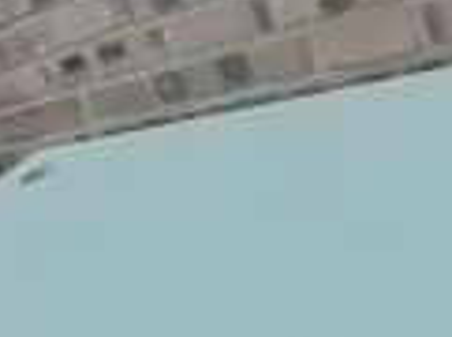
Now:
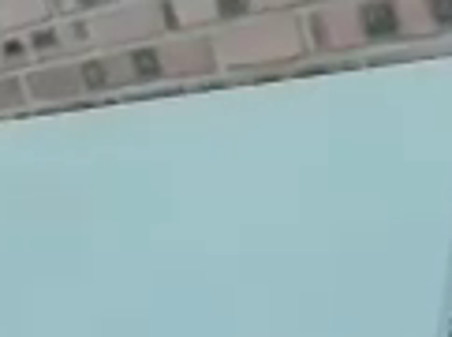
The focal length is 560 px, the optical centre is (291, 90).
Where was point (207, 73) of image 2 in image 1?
[304, 76]
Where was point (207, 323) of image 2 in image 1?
out of view
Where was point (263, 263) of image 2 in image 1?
out of view
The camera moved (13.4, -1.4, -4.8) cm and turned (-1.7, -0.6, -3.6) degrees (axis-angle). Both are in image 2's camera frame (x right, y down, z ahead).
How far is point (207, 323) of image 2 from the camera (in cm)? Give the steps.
Match in image 1: out of view, so can't triangulate
Depth by eye ≈ 28.7 cm
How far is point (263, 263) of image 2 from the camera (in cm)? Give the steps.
Match in image 1: out of view, so can't triangulate
Depth by eye ≈ 32.6 cm
